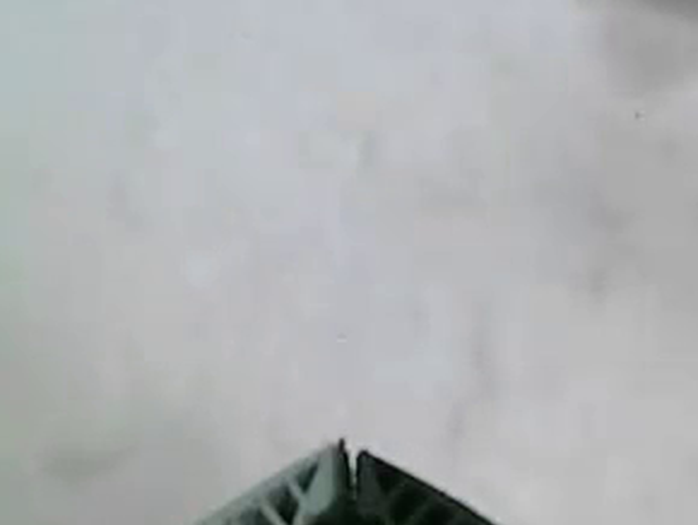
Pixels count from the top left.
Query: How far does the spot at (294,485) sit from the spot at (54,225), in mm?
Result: About 104 millimetres.
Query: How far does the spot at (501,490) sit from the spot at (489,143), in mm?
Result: About 60 millimetres.
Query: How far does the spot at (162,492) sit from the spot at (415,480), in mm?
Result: About 79 millimetres.
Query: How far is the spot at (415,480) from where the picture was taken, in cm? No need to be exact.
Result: About 12 centimetres.
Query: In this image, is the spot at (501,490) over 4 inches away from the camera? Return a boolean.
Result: True
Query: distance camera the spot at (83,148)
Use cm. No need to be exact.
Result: About 21 centimetres.
